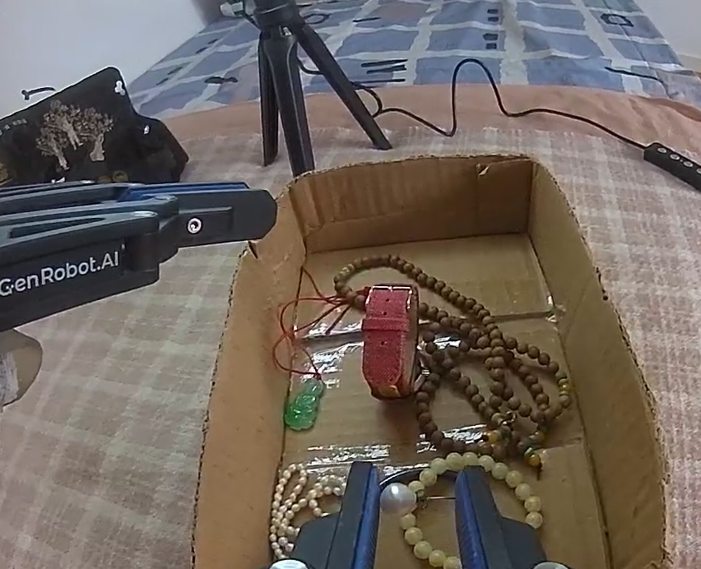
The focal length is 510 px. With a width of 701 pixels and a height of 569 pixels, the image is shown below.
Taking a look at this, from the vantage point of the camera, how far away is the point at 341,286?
1.029ft

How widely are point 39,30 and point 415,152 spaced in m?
0.736

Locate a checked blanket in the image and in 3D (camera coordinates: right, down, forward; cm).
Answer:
(93, 432), at (-16.9, 8.9, 28.7)

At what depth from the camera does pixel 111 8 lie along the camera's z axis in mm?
834

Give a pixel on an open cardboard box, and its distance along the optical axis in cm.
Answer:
(619, 366), 19.0 cm

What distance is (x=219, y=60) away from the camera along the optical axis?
839mm

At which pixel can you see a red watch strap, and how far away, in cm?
(389, 341), 22.4 cm

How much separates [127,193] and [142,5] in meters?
1.017

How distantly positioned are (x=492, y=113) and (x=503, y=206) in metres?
0.199

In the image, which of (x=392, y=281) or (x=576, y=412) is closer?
(x=576, y=412)

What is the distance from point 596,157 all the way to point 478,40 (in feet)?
1.319

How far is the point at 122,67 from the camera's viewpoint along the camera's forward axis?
2.957 ft

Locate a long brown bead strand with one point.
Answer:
[488, 349]

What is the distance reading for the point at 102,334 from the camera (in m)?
0.351

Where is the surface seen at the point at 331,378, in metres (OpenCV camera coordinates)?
(-0.011, 0.052, 0.276)

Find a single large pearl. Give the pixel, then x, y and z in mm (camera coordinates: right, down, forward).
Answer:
[397,499], at (20, 97, 213)

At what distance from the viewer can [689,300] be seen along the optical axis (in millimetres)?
263

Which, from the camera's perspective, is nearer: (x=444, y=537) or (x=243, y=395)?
(x=444, y=537)

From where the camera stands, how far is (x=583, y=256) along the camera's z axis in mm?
230

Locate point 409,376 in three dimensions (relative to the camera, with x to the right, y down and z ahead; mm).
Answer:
(28, 45, 243)

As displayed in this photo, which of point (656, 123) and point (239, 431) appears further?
point (656, 123)

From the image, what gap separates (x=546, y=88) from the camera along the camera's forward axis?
1.634 feet

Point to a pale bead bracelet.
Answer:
(455,514)
